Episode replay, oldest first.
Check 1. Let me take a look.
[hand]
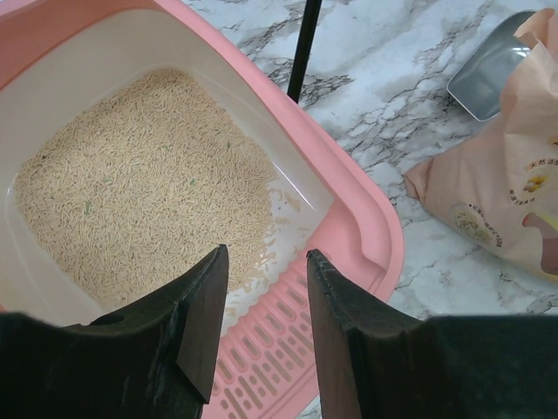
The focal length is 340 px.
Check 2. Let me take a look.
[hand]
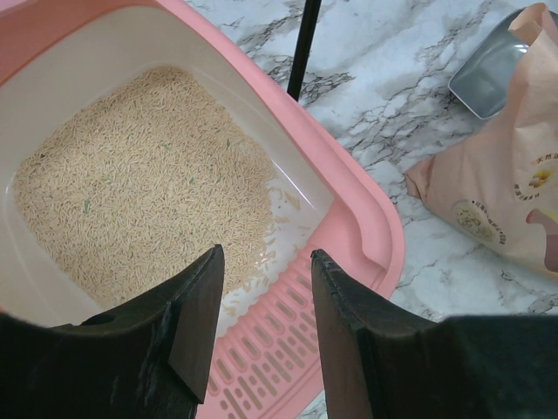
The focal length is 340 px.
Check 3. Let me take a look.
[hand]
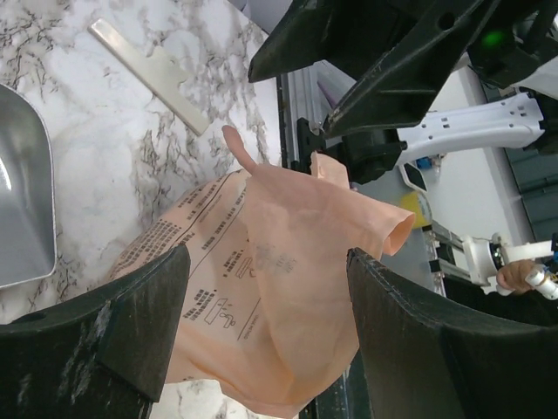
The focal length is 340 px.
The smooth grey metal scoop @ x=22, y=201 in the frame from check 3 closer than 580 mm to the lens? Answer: Yes
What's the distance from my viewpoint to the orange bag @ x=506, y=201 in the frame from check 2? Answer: 253 mm
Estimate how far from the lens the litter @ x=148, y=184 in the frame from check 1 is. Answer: 344 mm
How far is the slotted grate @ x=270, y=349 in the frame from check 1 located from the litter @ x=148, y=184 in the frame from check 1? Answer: 205 mm
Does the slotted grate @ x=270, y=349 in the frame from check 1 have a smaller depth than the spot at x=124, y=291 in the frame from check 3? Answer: No
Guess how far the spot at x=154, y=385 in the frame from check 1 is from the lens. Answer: 64 mm
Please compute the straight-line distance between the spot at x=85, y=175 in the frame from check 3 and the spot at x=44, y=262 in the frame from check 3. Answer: 91 mm
